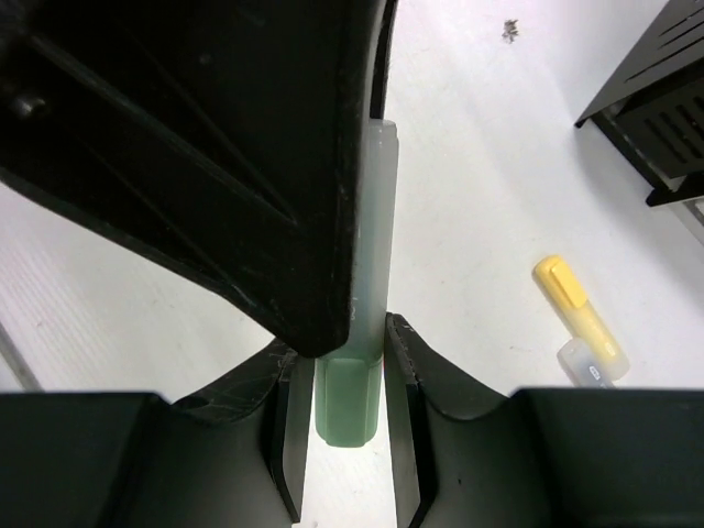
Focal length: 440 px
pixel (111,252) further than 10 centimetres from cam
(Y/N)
Y
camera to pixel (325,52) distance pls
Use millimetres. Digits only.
65
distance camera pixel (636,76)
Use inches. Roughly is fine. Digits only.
14
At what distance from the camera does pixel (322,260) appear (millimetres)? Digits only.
86
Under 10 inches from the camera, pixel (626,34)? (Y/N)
N
